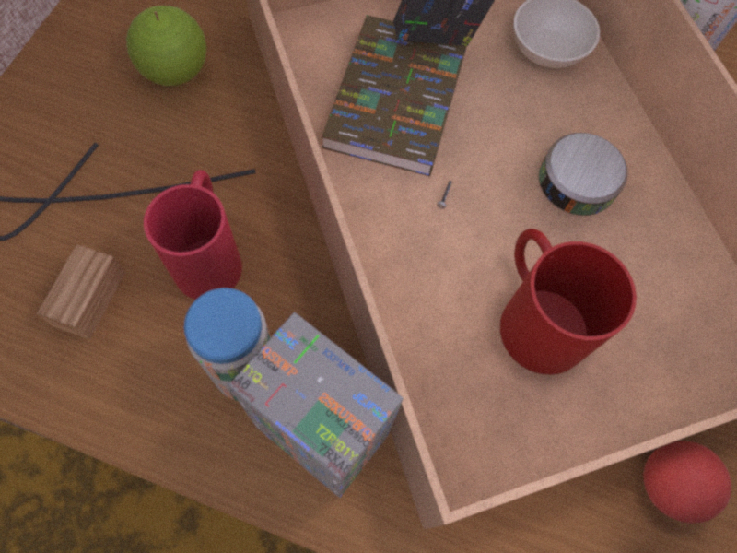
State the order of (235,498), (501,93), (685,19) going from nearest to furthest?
(235,498) < (685,19) < (501,93)

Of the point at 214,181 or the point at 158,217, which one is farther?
the point at 214,181

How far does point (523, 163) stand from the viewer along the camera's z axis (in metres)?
0.700

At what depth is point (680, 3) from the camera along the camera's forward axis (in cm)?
64.3

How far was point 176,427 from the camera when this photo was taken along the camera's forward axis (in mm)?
579

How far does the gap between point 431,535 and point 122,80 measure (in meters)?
0.578

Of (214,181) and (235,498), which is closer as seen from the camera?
(235,498)

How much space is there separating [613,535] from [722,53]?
1.898 ft

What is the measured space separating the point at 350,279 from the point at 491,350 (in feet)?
0.527

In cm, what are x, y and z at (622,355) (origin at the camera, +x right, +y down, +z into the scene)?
(24.4, 7.6, 62.0)

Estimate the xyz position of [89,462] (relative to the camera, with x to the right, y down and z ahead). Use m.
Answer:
(-0.601, 0.400, 1.392)

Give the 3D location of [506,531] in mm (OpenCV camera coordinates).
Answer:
(119, 220, 557)

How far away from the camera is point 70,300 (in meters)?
0.580

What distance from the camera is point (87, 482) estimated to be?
54.15 inches

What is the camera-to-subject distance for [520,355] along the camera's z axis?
0.594 meters

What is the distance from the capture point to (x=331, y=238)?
606mm

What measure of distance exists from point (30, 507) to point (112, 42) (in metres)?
1.051

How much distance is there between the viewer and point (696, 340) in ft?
2.064

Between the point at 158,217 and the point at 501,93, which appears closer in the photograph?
the point at 158,217

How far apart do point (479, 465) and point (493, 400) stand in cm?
6.1

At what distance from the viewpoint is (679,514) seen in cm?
52.6

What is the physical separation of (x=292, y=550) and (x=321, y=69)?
3.318 ft

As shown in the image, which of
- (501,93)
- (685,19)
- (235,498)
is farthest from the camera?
(501,93)
